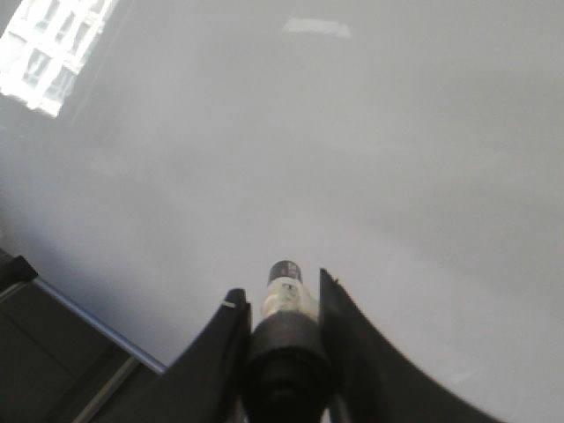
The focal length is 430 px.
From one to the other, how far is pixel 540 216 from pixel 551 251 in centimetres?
2.2

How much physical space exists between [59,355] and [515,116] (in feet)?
3.58

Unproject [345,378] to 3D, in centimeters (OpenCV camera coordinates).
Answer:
(1.1, 2.9, 7.2)

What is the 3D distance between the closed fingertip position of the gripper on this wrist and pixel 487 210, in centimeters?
20.7

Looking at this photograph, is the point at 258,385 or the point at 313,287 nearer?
the point at 258,385

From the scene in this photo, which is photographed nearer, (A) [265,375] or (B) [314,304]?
(A) [265,375]

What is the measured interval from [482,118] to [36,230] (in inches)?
24.15

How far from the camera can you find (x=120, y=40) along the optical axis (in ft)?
1.47

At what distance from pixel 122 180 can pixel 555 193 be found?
16.50 inches

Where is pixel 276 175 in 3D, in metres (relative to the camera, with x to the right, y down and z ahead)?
(-0.002, -0.022, 0.368)

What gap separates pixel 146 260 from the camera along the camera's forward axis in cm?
50.4

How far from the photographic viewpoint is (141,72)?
440mm

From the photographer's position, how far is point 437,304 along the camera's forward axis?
30.8 centimetres

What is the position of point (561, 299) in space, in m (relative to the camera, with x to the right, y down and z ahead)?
(0.169, 0.059, 0.262)

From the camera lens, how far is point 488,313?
28.9 cm

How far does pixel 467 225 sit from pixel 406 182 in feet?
0.16

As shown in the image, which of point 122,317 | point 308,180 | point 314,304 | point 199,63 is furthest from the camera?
point 122,317

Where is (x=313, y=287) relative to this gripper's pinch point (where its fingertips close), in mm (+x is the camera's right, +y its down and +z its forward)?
(26, 42, 253)

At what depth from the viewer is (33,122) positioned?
58.3cm

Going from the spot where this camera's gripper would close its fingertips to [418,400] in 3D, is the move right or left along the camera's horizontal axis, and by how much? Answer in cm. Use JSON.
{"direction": "right", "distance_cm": 1.8}

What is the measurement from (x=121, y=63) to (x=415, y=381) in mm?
461

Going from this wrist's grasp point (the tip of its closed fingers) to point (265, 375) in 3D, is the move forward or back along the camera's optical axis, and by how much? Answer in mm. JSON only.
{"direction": "back", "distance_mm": 43}

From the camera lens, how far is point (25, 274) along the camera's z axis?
295 millimetres

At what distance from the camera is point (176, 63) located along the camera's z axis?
41.0cm

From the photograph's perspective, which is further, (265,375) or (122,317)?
(122,317)

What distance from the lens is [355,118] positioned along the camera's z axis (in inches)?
12.41

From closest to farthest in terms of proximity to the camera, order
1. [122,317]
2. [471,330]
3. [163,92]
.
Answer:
[471,330] < [163,92] < [122,317]
